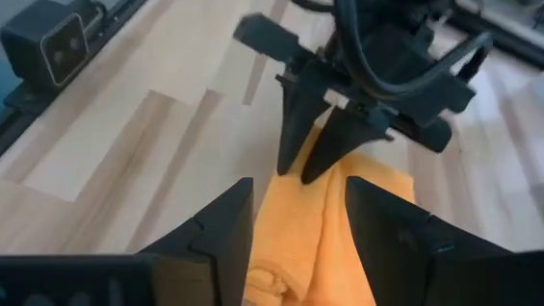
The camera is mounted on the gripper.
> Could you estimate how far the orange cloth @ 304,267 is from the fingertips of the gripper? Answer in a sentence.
From the fingertips, the distance to the orange cloth @ 304,267 comes to 13.6 cm.
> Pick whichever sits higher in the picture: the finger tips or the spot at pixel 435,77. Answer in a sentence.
The spot at pixel 435,77 is higher in the picture.
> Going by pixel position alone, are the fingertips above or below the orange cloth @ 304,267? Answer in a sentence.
In the photo, the fingertips are above the orange cloth @ 304,267.
